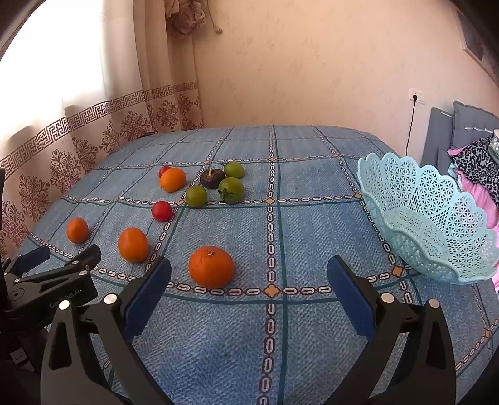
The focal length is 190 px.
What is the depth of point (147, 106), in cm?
61.4
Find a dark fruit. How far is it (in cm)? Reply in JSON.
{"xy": [212, 178], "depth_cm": 27.5}
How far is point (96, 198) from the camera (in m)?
0.279
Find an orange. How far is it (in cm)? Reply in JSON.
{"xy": [211, 266], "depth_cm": 14.3}
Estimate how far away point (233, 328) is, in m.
0.123
